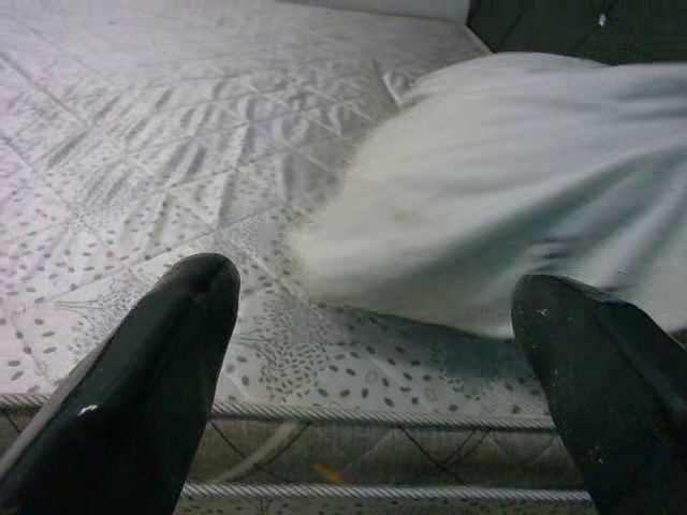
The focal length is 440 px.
Question: Point <173, 313> or point <11, 364>, which one's closer?
Answer: Point <173, 313>

Question: Camera distance of point <626, 394>?
Answer: 6.6 centimetres

Question: Who's farther from the camera here, point <388, 270> or point <10, 256>?
Answer: Point <10, 256>

Question: Depth estimate for point <148, 401>, please.
Answer: 6.1 centimetres

Question: i need the depth for point <79, 290>
Answer: 38.4 centimetres

Question: What is the distance between point <10, 256> and point <11, 364>, measured point to point?
Answer: 12.6 centimetres

Question: Determine the distance from point <79, 290> to point <388, 270>.
Answer: 28.1 centimetres

